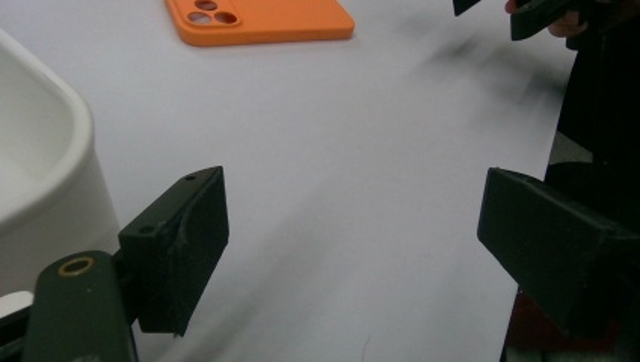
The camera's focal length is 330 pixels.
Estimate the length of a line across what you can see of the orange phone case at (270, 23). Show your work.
Actual size ≈ 15.2 cm
Endpoints: (174, 23), (353, 23)
Size in the image = 353 - 174 = 179 px
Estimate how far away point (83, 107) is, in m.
0.066
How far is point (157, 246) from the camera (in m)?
0.064
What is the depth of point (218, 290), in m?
0.140
